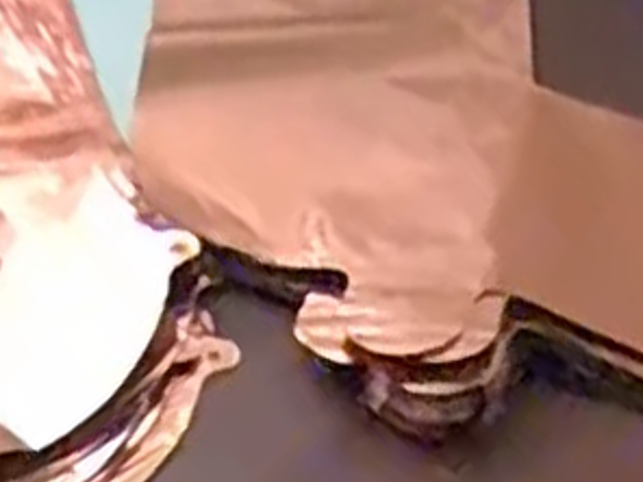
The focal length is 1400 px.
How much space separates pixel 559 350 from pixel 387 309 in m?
0.054

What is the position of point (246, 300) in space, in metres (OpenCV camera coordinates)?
(-0.025, 0.020, 0.472)

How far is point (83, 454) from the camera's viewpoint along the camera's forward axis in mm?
419

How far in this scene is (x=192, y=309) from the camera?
46.6 centimetres

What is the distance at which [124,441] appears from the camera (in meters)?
0.424

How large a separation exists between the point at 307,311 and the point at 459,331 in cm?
4.9

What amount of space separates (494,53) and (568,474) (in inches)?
8.79

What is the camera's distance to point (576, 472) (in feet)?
1.379

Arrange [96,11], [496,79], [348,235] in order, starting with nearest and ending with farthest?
[348,235]
[496,79]
[96,11]

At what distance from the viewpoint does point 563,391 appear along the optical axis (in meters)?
0.440

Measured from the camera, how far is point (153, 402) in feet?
1.432

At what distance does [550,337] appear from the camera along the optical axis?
17.70 inches

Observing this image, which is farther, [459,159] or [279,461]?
[459,159]

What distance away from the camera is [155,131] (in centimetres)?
51.1

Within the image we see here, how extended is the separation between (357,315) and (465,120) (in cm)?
12.4

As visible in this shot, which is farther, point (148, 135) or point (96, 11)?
point (96, 11)

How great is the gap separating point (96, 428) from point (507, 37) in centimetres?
27.2

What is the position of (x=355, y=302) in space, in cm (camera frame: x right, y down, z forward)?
(1.0, 2.0, 45.6)

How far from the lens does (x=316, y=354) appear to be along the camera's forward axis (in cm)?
45.1

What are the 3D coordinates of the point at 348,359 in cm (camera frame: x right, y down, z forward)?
(0.8, 3.7, 44.8)

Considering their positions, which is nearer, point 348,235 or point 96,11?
point 348,235

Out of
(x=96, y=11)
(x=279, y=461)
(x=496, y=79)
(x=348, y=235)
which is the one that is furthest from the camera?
(x=96, y=11)

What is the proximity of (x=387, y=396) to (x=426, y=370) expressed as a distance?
14 mm
